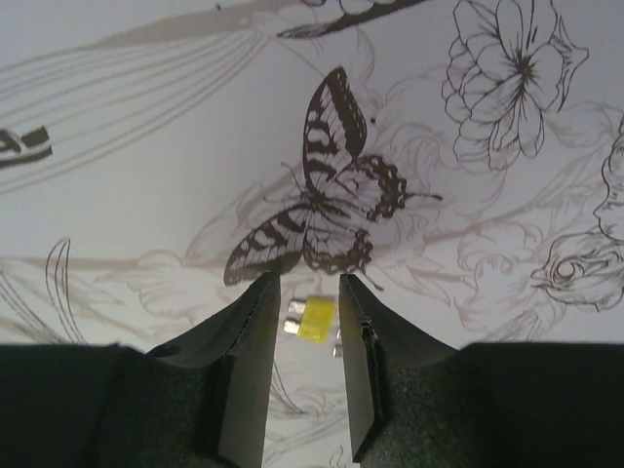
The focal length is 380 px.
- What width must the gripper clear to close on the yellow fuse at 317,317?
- 1.3 cm
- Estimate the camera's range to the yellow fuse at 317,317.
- 16.5 cm
